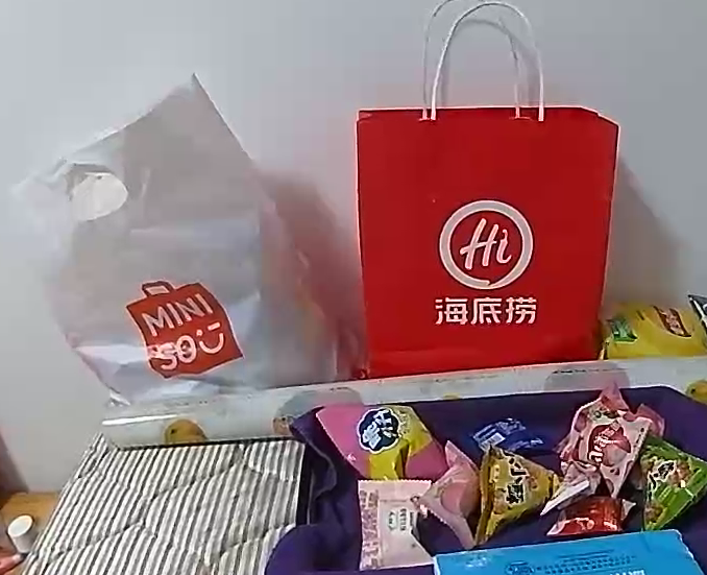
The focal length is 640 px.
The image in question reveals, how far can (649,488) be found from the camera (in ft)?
1.322

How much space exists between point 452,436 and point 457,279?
0.144 meters

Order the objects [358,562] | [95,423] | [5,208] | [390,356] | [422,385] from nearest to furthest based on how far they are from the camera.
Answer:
[358,562]
[422,385]
[390,356]
[5,208]
[95,423]

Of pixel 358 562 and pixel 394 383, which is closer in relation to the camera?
pixel 358 562

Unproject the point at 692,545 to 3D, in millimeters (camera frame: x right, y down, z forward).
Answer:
(215, 163, 346)

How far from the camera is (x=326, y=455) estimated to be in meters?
0.497

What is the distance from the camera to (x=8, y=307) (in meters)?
0.734

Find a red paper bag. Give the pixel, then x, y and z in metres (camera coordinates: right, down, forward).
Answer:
(485, 243), at (0.117, -0.040, 0.570)

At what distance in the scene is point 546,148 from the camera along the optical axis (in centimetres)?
53.2

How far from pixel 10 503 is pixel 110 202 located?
0.578 meters

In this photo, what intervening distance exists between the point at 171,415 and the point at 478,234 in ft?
1.054

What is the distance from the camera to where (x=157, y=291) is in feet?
1.819

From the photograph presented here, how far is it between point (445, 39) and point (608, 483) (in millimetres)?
443

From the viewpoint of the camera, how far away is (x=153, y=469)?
0.555 meters

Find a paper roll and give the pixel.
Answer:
(209, 421)

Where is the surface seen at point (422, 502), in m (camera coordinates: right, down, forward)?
(0.044, 0.142, 0.409)

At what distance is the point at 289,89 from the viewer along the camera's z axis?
0.630 metres

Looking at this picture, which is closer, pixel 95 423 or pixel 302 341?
pixel 302 341

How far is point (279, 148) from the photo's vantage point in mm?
654

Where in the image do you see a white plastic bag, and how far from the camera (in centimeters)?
(167, 264), 53.5 centimeters
